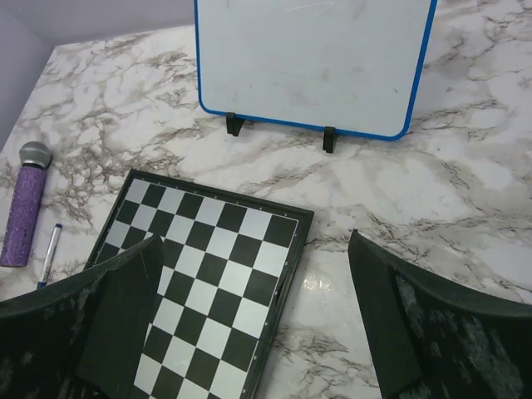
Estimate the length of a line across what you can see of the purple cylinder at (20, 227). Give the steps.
Physical size: about 18.4 cm
Endpoints: (12, 266), (34, 166)
Apparent size = sqrt((34 - 12)^2 + (266 - 166)^2) = 102 px
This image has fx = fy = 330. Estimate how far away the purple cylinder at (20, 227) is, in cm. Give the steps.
Depth = focal length * physical size / apparent size = 330 * 18.4 / 102 = 59.5 cm
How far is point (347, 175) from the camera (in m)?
0.414
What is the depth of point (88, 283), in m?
0.090
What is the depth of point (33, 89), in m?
0.776
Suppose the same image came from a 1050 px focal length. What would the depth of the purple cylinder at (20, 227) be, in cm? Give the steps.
Depth = focal length * physical size / apparent size = 1050 * 18.4 / 102 = 189.4 cm
